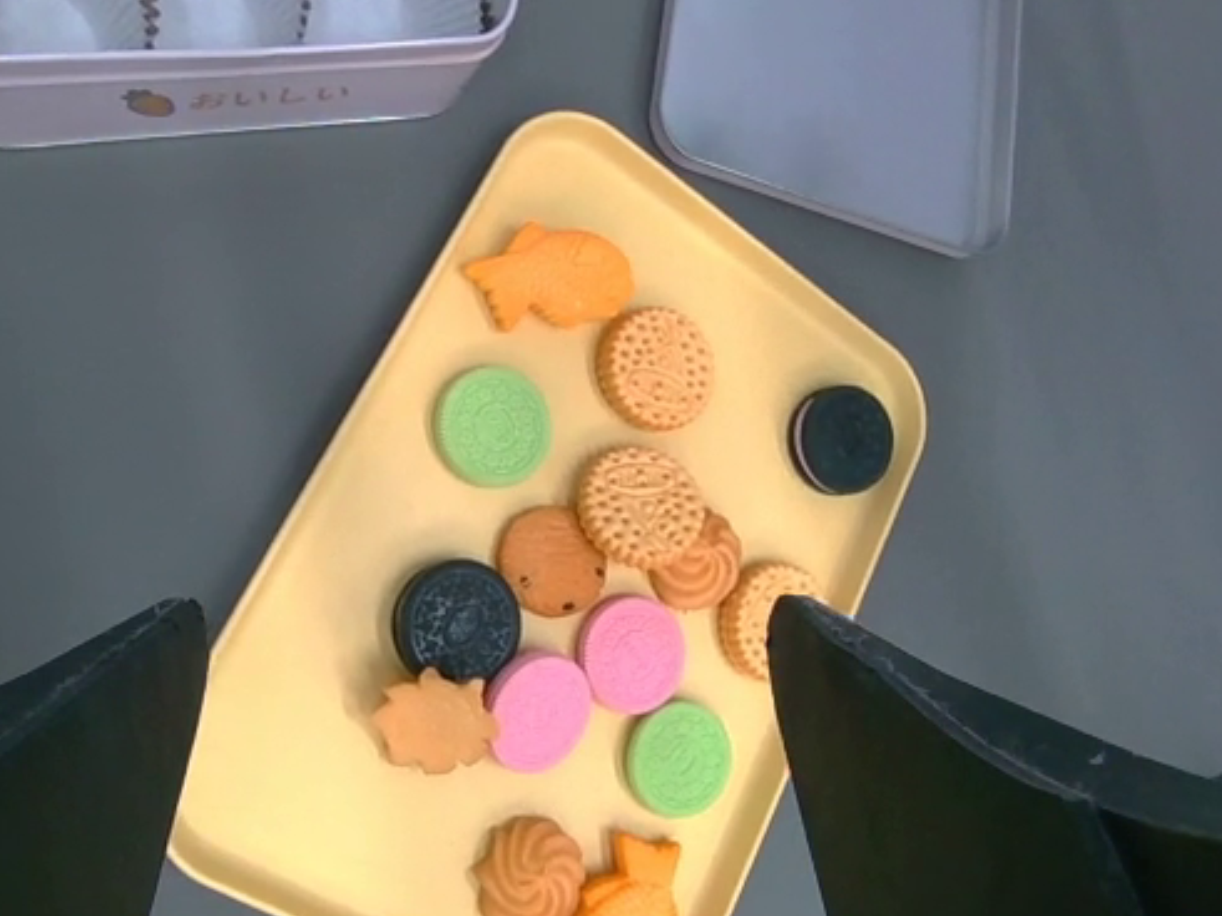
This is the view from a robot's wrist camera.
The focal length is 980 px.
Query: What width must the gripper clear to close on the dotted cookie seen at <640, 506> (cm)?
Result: 4.7 cm
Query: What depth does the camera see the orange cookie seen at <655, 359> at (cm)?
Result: 37.8 cm
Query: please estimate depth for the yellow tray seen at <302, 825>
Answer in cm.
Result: 32.7 cm
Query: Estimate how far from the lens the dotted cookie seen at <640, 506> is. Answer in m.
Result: 0.363 m
